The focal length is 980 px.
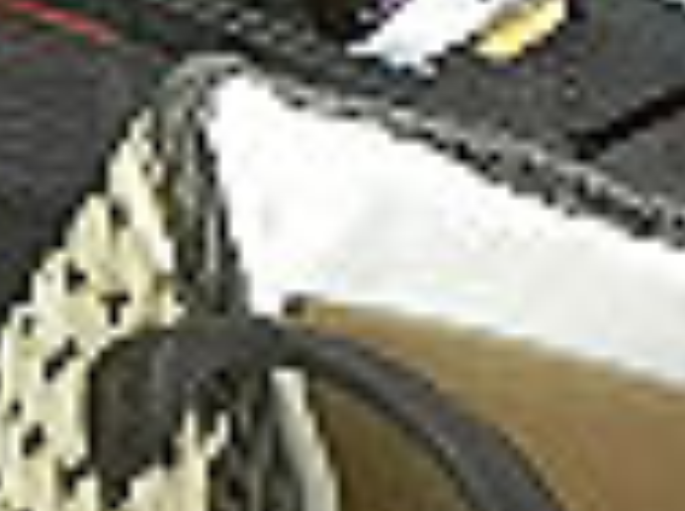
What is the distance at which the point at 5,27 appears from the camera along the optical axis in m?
0.942

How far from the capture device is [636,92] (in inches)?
58.29

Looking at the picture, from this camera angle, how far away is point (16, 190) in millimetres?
898

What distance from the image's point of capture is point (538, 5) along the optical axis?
88.9 centimetres

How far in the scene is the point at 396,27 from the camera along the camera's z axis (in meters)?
0.854

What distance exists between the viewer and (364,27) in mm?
859

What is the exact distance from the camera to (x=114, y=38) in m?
1.006
